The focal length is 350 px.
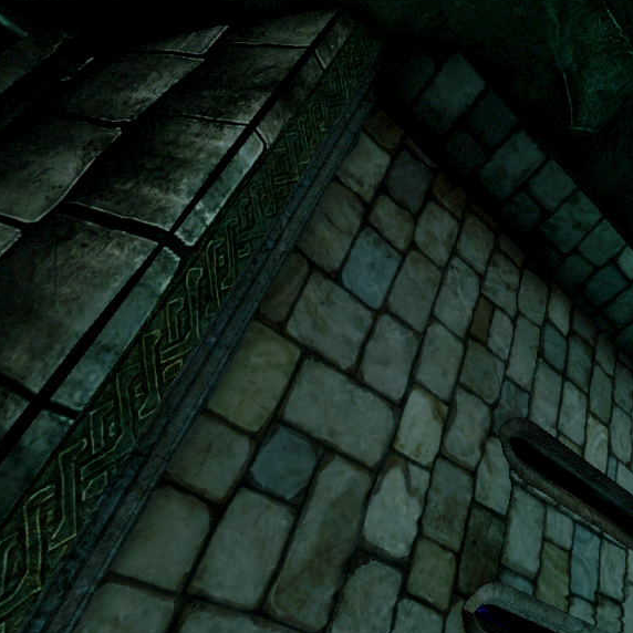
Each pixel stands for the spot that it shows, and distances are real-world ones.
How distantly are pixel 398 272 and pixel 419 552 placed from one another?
147 cm

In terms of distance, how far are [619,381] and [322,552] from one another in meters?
3.01

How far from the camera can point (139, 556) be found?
1.26 metres

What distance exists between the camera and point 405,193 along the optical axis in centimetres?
222

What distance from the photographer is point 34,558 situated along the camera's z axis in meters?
0.98

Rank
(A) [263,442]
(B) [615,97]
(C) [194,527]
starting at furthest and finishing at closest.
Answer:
1. (B) [615,97]
2. (A) [263,442]
3. (C) [194,527]

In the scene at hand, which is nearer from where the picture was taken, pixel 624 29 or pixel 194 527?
pixel 194 527

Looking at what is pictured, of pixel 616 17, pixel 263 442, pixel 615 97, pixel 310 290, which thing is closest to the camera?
pixel 263 442

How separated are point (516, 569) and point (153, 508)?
6.85 ft

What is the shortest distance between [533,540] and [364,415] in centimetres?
147

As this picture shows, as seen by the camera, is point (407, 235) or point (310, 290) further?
point (407, 235)

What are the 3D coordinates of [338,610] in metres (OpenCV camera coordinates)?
(0.09, 1.27, 1.56)

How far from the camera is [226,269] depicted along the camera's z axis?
4.50 ft

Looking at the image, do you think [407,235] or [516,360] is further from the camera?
[516,360]

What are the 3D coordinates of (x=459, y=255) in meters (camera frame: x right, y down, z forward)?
(0.96, -0.42, 2.37)

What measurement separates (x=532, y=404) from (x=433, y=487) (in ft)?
3.44

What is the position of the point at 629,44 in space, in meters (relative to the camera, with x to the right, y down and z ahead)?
(1.75, -1.53, 1.97)

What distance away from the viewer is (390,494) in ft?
5.87

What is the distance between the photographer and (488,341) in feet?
7.73

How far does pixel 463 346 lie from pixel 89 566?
2.06m

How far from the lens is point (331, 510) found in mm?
1626

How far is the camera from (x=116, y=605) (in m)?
1.21

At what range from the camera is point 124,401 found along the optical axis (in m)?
1.14
